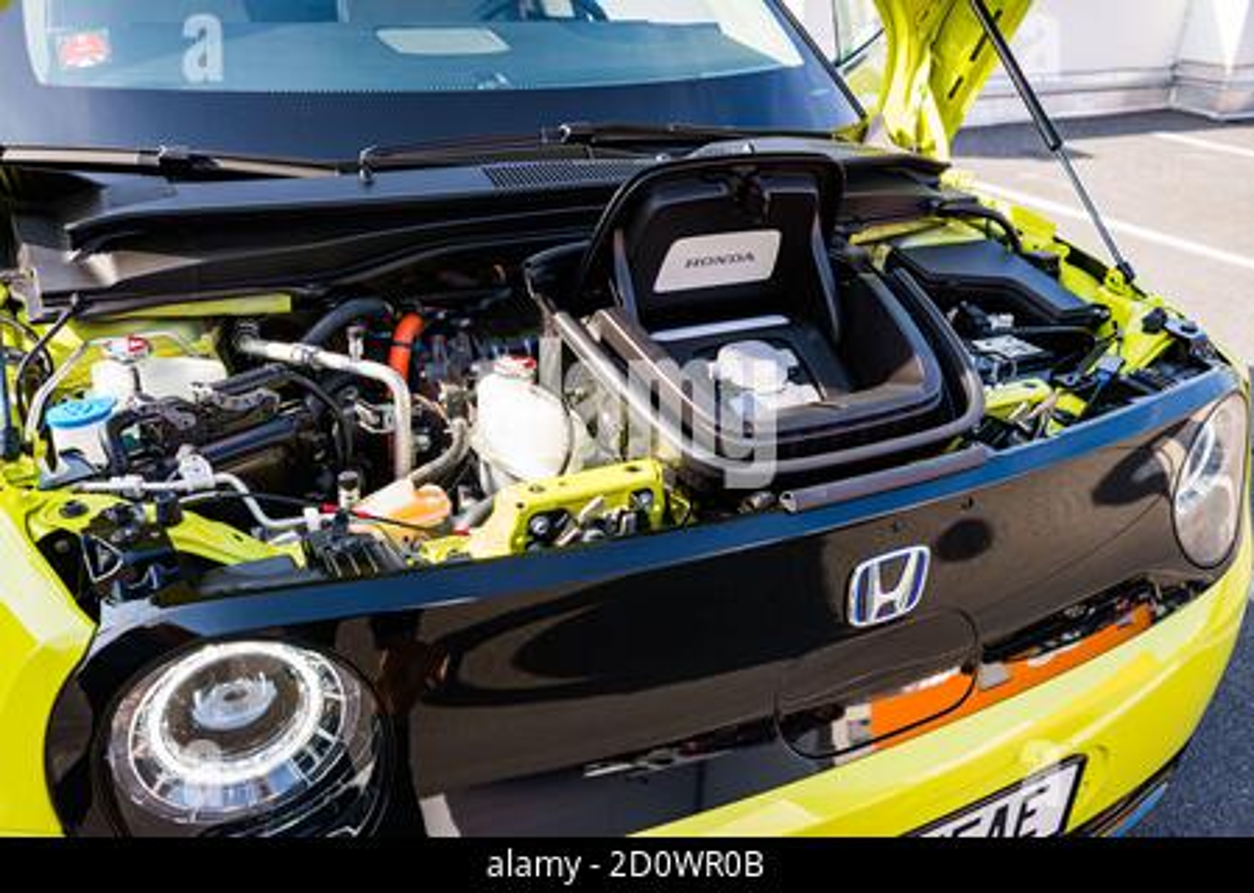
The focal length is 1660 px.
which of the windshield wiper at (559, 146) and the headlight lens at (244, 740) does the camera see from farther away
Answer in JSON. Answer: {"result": "windshield wiper"}
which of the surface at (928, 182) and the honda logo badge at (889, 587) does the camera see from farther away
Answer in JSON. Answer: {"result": "surface at (928, 182)"}
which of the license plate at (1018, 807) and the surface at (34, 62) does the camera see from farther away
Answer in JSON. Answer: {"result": "surface at (34, 62)"}
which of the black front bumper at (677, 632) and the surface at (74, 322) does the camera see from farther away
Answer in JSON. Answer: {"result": "surface at (74, 322)"}
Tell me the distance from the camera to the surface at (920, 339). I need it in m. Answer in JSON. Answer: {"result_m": 1.65}
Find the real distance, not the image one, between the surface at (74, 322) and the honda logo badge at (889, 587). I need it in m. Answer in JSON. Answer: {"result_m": 0.81}
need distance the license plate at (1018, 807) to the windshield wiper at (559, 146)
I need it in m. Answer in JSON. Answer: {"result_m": 0.88}
